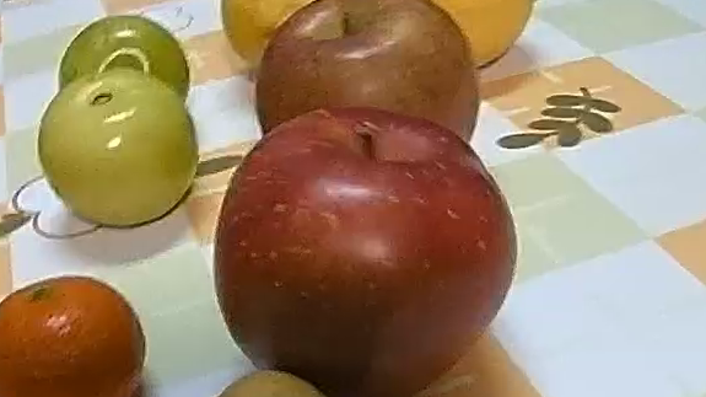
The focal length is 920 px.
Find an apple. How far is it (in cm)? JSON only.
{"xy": [364, 227], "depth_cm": 14.8}
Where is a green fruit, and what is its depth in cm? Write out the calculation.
Pixel: (118, 139)
Endpoints: (94, 76), (143, 223)
Size in pixels = sqrt((143 - 94)^2 + (223 - 76)^2) = 155 px
Actual size ≈ 4.6 cm
Depth = focal length * actual size / size in pixels = 920 * 4.6 / 155 = 27.3 cm
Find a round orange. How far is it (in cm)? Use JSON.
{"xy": [63, 350], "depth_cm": 19.4}
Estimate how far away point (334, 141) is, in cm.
16.8
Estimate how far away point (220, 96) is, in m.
0.35
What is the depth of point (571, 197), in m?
0.26
